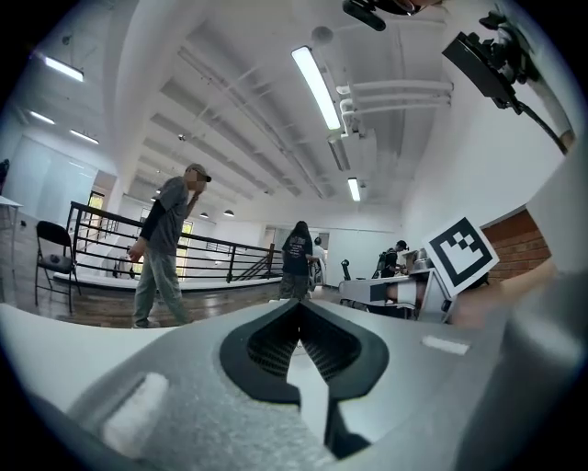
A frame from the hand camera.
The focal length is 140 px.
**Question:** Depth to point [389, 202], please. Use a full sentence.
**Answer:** Looking through the camera, point [389, 202] is about 421cm away.

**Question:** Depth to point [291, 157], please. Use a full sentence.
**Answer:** Looking through the camera, point [291, 157] is about 323cm away.

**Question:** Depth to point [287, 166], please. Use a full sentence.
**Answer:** Looking through the camera, point [287, 166] is about 405cm away.

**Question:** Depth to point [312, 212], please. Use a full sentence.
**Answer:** Looking through the camera, point [312, 212] is about 539cm away.

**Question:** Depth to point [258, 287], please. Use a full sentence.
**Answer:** Looking through the camera, point [258, 287] is about 329cm away.

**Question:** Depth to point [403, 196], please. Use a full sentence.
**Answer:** Looking through the camera, point [403, 196] is about 360cm away.

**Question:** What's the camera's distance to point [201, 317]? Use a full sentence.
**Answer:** The depth of point [201, 317] is 139cm.

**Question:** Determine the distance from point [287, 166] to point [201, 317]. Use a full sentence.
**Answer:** The estimated distance from point [201, 317] to point [287, 166] is 420cm.

